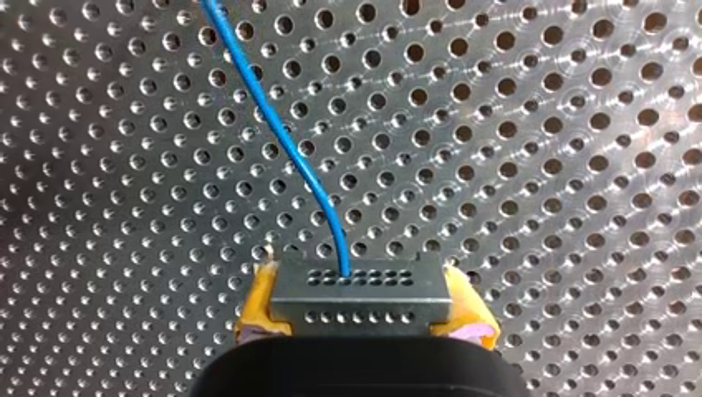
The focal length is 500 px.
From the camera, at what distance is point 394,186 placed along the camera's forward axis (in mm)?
259

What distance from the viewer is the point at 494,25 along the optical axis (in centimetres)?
22.1

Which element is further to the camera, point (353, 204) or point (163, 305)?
point (163, 305)

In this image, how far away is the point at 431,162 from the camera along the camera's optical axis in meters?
0.25

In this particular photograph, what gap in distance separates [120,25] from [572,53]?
218 millimetres

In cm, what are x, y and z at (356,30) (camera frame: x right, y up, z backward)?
(0.2, 8.5, -23.3)

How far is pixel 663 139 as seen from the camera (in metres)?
0.23

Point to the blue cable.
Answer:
(282, 141)

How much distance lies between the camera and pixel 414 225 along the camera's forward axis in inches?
10.45

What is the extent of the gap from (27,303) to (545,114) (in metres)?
0.35

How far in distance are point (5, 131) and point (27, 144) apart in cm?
1.5

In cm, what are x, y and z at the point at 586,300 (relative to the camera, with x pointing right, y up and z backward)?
(12.3, -4.6, -26.3)

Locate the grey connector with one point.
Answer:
[361,288]

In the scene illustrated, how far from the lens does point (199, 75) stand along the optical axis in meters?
0.26

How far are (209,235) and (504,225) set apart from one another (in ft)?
0.55

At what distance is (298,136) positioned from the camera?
25.8 centimetres

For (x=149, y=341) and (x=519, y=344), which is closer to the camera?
(x=519, y=344)

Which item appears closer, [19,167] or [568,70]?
[568,70]

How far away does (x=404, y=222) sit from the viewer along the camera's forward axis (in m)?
0.27
